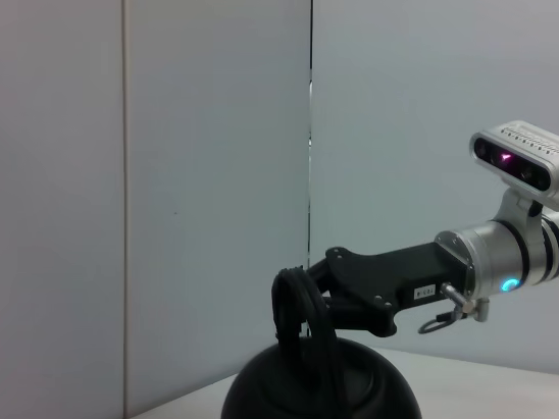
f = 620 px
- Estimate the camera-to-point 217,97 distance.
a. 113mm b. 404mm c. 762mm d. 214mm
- c.
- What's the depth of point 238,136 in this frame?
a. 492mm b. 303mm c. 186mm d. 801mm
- d.
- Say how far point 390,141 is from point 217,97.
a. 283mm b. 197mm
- a.
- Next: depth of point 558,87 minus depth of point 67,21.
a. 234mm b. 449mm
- a.
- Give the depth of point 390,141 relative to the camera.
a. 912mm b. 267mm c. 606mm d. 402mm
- a.
